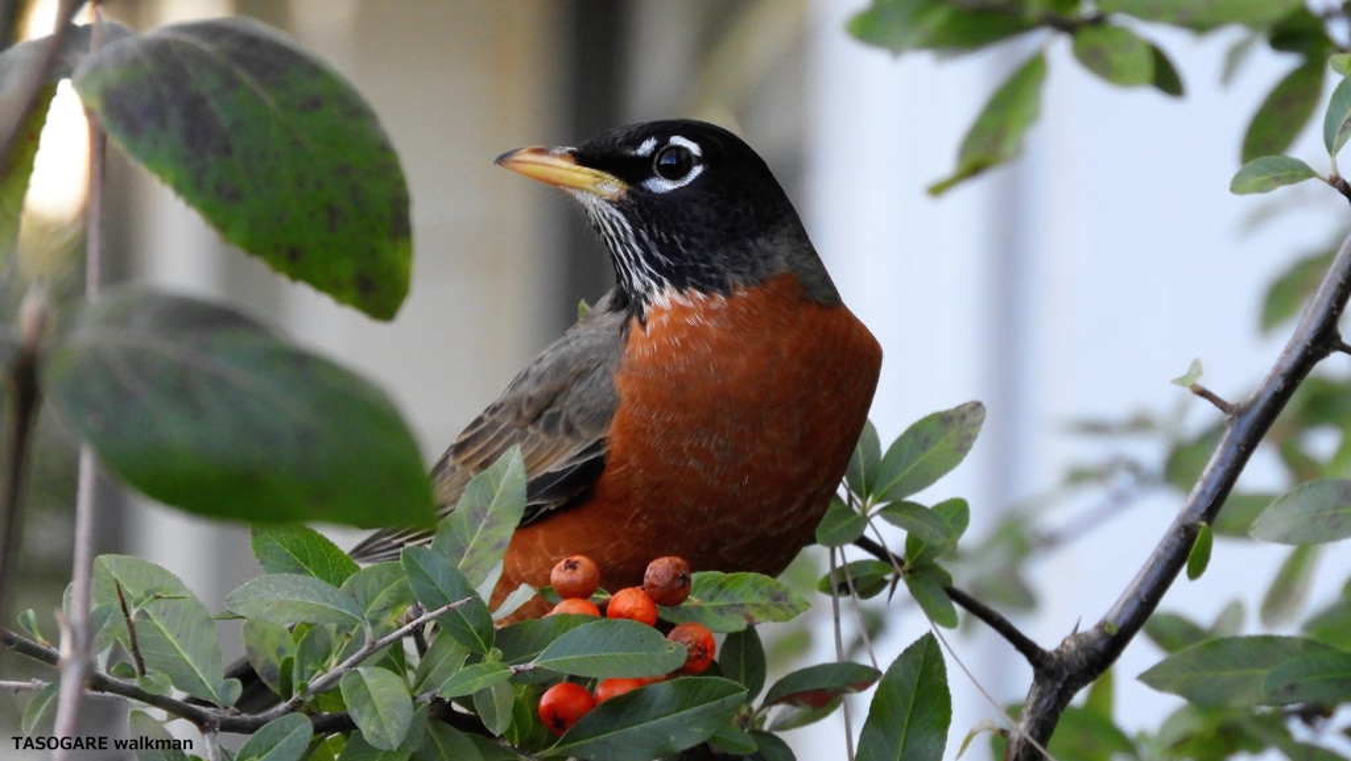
Not the length, the width: how wide is the green leaf @ <223, 412> in mm? Tell me briefly.
28 mm wide.
The thin twig @ <359, 657>: how wide in mm? Tell me briefly.
Around 2 mm, I'd say.
I want to know how far the thin twig @ <359, 657> is from the green leaf @ <223, 412>. Measure in mm. Tell me briefly.
About 96 mm apart.
What is the distance between the camera and the green leaf @ <223, 412> in mm? Tell me briefly.
About 297 mm from the camera.
Check the length of the green leaf @ <223, 412>. Measure in mm. Tell me briefly.
58 mm, roughly.
